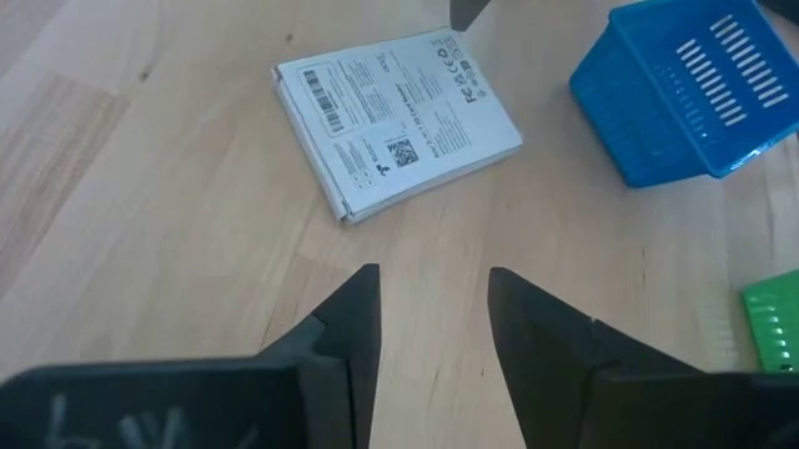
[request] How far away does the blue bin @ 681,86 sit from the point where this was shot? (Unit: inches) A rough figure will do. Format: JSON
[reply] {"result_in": 13}
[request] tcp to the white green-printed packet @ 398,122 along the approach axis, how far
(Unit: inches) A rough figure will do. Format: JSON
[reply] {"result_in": 5}
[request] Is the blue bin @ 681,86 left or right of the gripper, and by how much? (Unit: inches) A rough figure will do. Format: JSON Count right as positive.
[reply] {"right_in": 9}
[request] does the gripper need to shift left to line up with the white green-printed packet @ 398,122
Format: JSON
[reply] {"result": true}
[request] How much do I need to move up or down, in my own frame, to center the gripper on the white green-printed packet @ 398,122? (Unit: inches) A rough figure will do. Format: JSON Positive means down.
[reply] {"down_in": -1}
